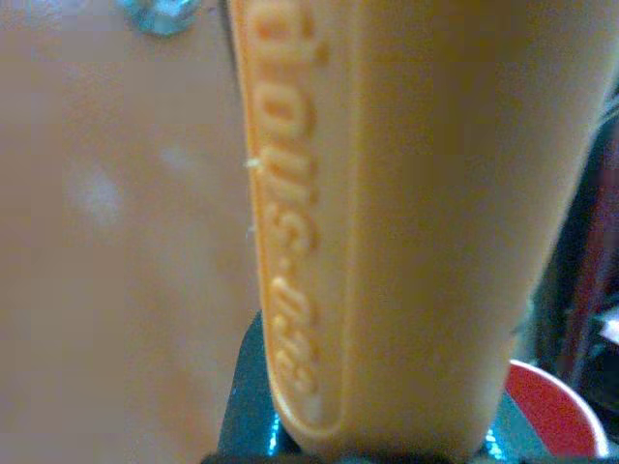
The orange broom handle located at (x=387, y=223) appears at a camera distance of 0.049 m.
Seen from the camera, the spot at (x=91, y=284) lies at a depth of 0.407 m.
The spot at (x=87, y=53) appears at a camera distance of 0.328 m.
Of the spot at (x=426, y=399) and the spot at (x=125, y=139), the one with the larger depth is the spot at (x=125, y=139).
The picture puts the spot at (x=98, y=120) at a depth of 0.351 m.
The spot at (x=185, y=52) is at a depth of 0.365 m.
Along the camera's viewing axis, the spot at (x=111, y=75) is 0.343 m out.
